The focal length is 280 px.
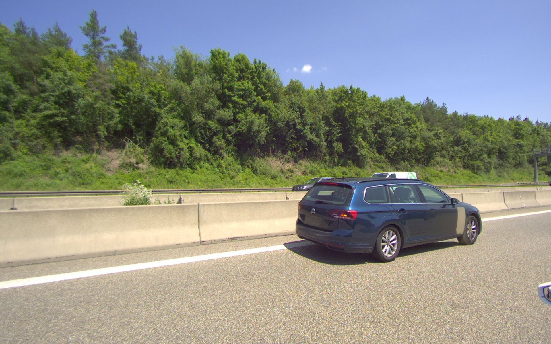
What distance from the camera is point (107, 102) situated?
33.6 m

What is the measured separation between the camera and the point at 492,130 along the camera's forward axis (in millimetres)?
77419

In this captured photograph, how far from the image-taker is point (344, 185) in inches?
192

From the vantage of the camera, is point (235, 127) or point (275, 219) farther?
point (235, 127)

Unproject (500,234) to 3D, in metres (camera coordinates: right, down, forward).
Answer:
(5.73, 1.49, 7.27)

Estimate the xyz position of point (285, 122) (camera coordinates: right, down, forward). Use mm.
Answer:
(1172, -7731, 43718)

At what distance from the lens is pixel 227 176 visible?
109 feet

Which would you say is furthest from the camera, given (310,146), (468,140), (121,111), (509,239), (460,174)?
(468,140)

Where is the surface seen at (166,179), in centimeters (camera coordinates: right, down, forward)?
(-1130, 57, 2872)

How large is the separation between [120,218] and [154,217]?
0.58 metres

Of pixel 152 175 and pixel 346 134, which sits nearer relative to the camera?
pixel 152 175

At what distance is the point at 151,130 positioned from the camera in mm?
33472

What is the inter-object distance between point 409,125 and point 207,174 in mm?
43984

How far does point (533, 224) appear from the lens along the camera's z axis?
8708 mm

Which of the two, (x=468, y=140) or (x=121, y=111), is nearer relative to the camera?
(x=121, y=111)

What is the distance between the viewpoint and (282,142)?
43807mm

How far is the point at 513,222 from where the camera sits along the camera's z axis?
9.14 meters

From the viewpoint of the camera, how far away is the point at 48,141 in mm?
27479

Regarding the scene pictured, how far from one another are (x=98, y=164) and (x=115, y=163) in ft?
5.25

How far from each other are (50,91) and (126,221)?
30422 millimetres

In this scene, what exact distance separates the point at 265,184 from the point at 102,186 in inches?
643

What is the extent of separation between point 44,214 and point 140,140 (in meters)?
29.9

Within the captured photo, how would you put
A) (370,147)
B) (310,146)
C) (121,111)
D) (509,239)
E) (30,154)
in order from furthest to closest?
(370,147)
(310,146)
(121,111)
(30,154)
(509,239)
